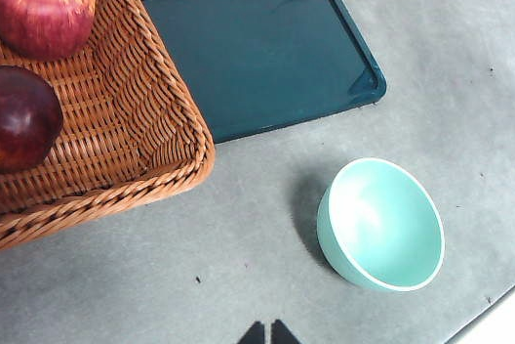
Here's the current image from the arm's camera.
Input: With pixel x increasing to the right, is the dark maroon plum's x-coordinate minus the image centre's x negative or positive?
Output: negative
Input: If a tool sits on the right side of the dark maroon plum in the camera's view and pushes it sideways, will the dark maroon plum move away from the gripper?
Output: yes
